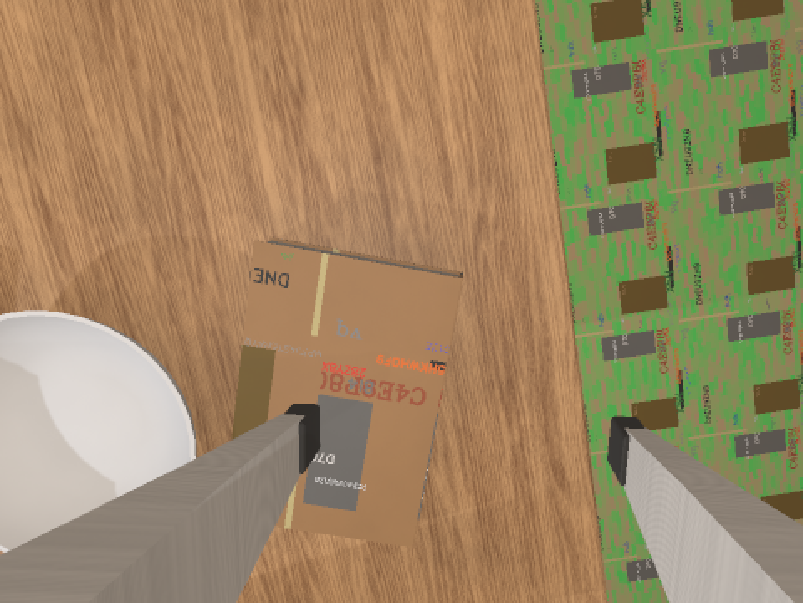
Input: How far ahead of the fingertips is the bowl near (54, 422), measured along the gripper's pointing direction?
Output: In the pointing direction, the distance still to close between the jaws and the bowl near (54, 422) is 7.3in.
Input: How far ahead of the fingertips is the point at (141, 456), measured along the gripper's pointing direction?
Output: In the pointing direction, the distance still to close between the jaws and the point at (141, 456) is 7.3in.
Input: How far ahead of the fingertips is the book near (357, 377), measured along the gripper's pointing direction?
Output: In the pointing direction, the distance still to close between the jaws and the book near (357, 377) is 6.5in.
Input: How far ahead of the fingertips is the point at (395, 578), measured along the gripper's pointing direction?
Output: In the pointing direction, the distance still to close between the jaws and the point at (395, 578) is 7.6in.
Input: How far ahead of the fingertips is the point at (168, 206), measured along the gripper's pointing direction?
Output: In the pointing direction, the distance still to close between the jaws and the point at (168, 206) is 7.4in.
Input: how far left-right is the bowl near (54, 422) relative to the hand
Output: Taken left-right from the claw, the bowl near (54, 422) is located 10.7in left.
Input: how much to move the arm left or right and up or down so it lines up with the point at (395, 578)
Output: In the wrist camera view, aligning the jaws with the point at (395, 578) takes a move of 2.1in left and 7.7in down.
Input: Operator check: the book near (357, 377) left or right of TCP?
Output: The book near (357, 377) lies to the gripper's left.
